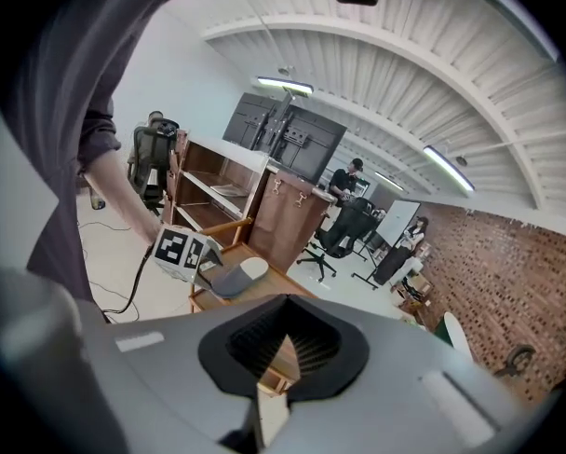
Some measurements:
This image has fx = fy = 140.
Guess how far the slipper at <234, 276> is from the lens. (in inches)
18.6 inches
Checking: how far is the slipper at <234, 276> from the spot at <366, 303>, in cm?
213.6 centimetres
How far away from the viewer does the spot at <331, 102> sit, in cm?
212.7 centimetres
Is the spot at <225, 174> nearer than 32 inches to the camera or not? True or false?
false
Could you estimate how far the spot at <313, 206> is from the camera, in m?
0.563 metres
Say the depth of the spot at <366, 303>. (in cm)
175.5 centimetres
